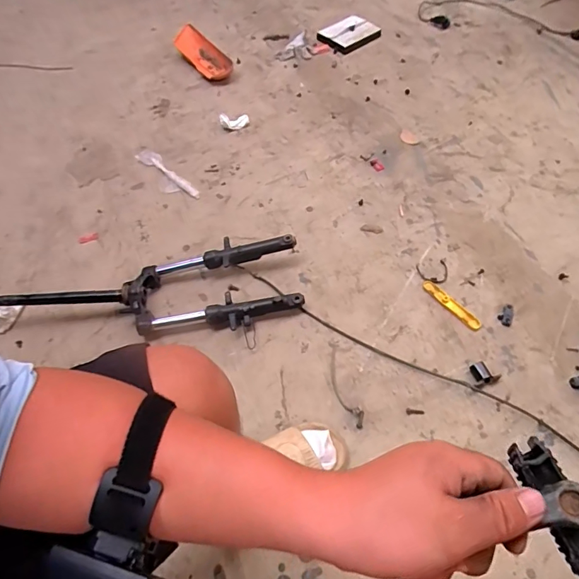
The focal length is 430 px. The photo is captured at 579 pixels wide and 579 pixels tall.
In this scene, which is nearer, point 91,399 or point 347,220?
point 91,399

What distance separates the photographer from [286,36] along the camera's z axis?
5.278 ft

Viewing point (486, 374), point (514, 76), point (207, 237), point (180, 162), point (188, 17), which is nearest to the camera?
point (486, 374)

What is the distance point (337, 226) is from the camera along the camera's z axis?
1120 mm

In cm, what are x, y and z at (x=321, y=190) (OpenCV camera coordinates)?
(9.2, -27.8, 120.4)

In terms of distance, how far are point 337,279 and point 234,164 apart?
1.643 ft

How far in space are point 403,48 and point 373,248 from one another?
0.921m

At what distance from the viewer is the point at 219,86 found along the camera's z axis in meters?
1.432

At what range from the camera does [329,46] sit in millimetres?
1525

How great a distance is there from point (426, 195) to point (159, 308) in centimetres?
75.1

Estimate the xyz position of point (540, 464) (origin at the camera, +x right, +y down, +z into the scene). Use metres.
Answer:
(0.166, 0.115, 0.288)

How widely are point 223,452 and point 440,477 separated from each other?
131 millimetres

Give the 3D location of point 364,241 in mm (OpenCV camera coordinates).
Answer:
(192, -122, 1092)

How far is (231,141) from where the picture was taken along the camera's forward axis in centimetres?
132.3

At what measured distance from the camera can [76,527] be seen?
28.0 cm

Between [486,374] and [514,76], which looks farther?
[514,76]

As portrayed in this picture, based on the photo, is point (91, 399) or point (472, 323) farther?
point (472, 323)

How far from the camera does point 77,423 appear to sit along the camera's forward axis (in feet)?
0.917

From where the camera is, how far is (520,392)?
0.854m

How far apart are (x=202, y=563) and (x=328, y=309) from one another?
1.751 feet

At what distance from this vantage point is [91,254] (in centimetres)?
112.7

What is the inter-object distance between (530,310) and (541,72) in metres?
0.961

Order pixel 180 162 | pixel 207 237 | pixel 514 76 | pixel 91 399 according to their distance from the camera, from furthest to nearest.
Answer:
pixel 514 76
pixel 180 162
pixel 207 237
pixel 91 399
